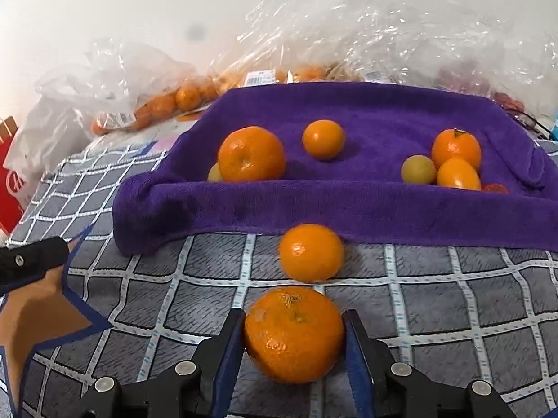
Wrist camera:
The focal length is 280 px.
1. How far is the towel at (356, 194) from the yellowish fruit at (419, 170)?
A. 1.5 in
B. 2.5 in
B
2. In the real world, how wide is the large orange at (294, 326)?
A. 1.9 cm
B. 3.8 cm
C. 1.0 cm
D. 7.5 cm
B
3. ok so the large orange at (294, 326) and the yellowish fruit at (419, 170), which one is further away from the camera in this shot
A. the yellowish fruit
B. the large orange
A
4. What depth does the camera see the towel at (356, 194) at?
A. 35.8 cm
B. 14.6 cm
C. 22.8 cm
B
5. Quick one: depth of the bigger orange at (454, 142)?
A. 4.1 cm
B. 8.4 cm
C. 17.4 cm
C
